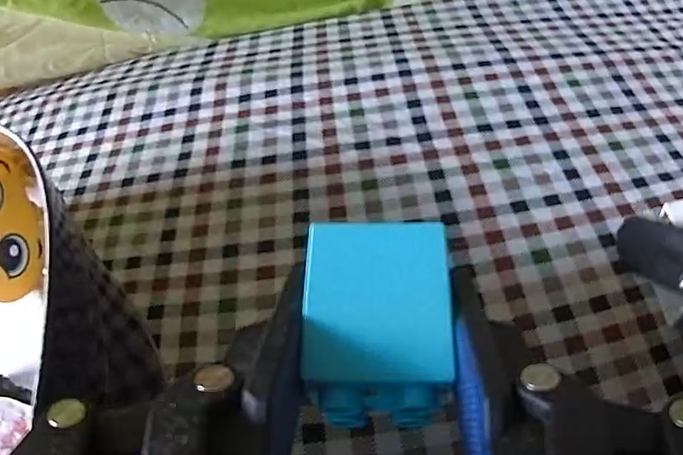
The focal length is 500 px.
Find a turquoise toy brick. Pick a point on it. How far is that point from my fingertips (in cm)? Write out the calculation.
Where the fingertips would meet: pixel (376, 288), depth ≈ 13.1 cm
Turquoise toy brick: pixel (375, 302), depth ≈ 10.1 cm
Ahead = object depth - fingertip depth = 10.1 - 13.1 = -3.0 cm
Right of the fingertips ≈ 0.0 cm
Down from the fingertips ≈ -0.5 cm
Straight-line distance = √(ahead² + right² + down²) = √((-3.0)² + 0.0² + (-0.5)²) = 3.0 cm
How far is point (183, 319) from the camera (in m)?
0.158
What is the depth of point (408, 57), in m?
0.265
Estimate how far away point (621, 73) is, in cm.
24.4
